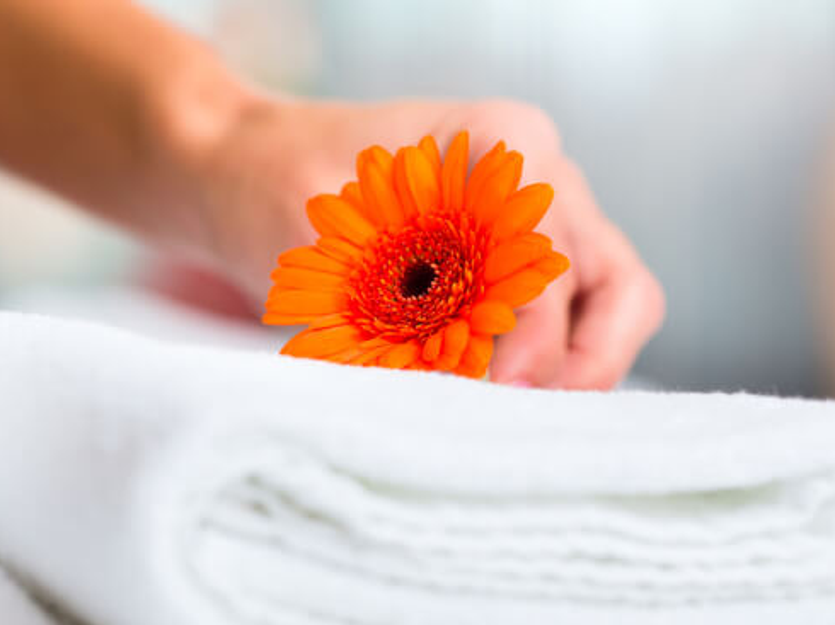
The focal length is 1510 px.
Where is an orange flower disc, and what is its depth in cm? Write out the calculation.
Position in the image: (416, 261)
Edges: (266, 322), (549, 200)
Span in pixels = √((549 - 266)² + (322 - 200)²) = 308 px
Actual span ≈ 8.3 cm
Depth = focal length · actual span / span in pixels = 1510 · 8.3 / 308 = 40.7 cm
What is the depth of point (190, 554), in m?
0.302
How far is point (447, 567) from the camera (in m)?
0.317
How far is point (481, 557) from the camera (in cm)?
31.7
